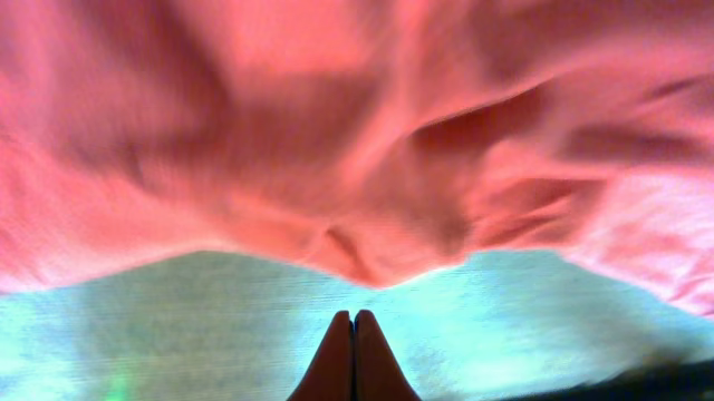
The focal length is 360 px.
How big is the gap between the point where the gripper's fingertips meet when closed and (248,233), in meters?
0.06

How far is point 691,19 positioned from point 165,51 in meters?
0.17

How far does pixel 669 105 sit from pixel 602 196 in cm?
4.5

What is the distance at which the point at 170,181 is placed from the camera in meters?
0.11

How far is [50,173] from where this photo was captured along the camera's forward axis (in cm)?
10.0

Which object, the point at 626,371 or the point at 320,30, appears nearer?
the point at 320,30

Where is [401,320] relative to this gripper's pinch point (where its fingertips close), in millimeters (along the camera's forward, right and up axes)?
(85, 22, -26)

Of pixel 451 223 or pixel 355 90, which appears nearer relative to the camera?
pixel 355 90

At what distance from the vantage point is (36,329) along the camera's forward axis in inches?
4.95

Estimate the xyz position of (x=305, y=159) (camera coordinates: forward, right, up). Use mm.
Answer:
(119, -17, 14)

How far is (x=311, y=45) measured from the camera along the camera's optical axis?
0.325ft

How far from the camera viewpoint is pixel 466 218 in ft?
0.49

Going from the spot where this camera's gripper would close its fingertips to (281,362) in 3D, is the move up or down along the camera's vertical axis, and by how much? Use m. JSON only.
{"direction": "down", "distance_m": 0.043}

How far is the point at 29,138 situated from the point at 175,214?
4.1 centimetres

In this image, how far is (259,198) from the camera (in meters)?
0.12

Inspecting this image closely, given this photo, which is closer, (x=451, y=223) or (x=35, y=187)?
(x=35, y=187)

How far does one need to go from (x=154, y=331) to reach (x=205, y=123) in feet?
0.30

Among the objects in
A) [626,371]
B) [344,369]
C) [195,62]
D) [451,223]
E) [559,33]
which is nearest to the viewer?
[344,369]

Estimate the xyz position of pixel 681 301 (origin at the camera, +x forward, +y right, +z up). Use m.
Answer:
(0.250, 0.225, -0.070)

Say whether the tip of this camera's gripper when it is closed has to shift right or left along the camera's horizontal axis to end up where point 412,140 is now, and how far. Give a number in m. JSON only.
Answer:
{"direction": "right", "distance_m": 0.020}

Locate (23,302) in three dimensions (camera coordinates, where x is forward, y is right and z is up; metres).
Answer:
(0.119, -0.111, -0.034)

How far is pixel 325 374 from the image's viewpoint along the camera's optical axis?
0.205 ft

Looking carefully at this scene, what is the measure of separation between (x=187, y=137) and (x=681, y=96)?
0.621 feet

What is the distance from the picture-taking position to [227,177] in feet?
0.38

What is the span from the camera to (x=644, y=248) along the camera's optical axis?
0.671 feet

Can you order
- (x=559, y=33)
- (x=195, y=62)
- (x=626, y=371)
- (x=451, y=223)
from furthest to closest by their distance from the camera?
1. (x=626, y=371)
2. (x=451, y=223)
3. (x=559, y=33)
4. (x=195, y=62)

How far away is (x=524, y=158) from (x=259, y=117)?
0.10 m
